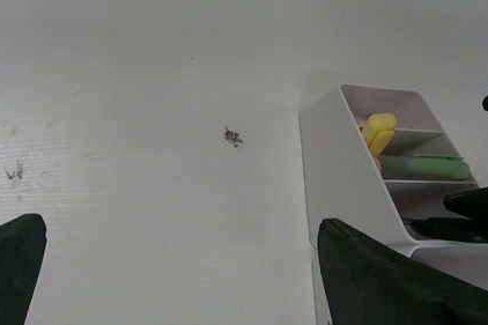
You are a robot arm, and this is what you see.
What's the distance to the tray near (330, 167) from the camera position, in meters?
0.401
What lateral correction lines the TCP up with the tray near (330, 167), in meters? Positive means left.
-0.124
